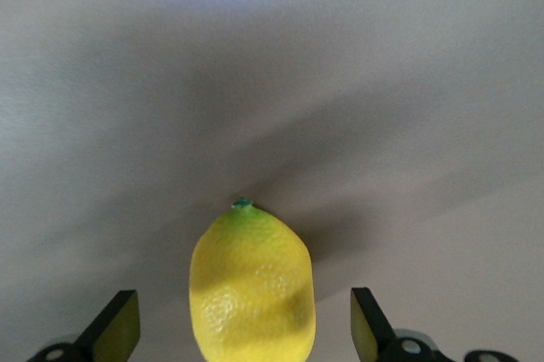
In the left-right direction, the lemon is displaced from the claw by 0.003 meters right.
